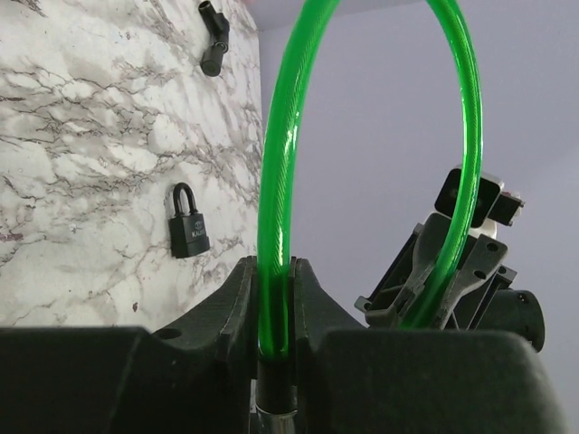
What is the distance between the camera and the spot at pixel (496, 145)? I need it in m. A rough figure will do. approximately 0.72 m
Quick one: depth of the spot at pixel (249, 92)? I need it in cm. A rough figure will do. approximately 73 cm
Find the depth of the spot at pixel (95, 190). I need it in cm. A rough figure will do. approximately 31 cm
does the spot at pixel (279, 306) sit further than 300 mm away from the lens no
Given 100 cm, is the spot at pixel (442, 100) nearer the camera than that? yes
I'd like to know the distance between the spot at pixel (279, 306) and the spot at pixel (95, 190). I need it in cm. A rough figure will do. approximately 26 cm
